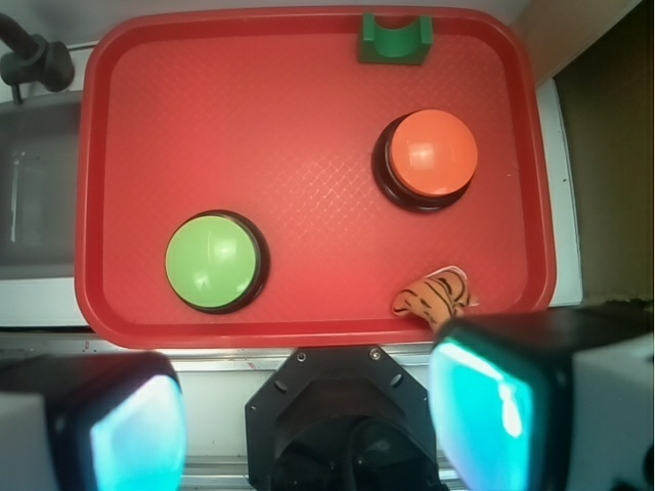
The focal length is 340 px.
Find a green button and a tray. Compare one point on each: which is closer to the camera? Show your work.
Green button: pixel (211, 262), depth ≈ 25.4 cm
Tray: pixel (297, 134), depth ≈ 29.7 cm
Depths: 25.4 < 29.7
Answer: green button
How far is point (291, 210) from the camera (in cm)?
29.2
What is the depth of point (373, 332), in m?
0.272
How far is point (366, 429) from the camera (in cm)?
20.4
